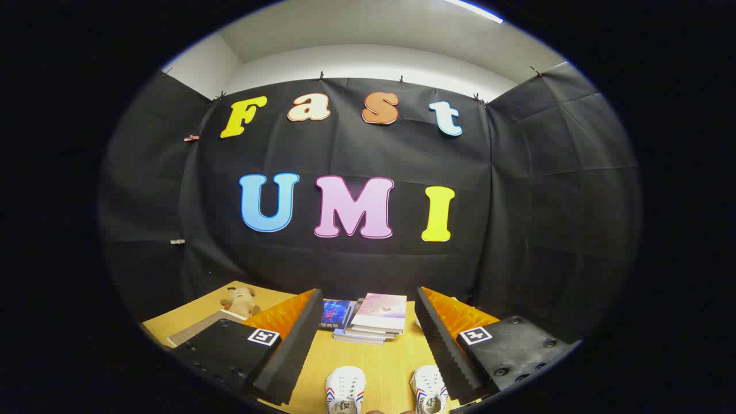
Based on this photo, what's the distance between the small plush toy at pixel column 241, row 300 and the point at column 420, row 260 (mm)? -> 847 millimetres
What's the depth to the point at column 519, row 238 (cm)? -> 76.9 centimetres
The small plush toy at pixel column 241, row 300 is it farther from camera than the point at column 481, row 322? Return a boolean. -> True
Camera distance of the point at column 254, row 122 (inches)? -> 33.0 inches
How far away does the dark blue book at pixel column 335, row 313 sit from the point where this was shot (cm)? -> 55.1 centimetres
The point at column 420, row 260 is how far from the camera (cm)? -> 90.1 centimetres
